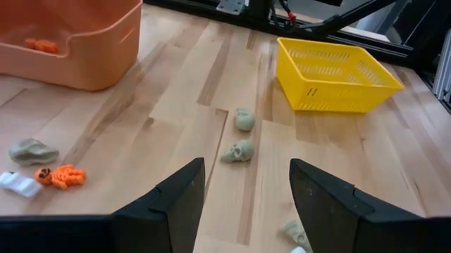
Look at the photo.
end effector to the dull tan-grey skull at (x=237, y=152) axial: 4.5 inches
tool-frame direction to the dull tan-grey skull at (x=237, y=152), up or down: down
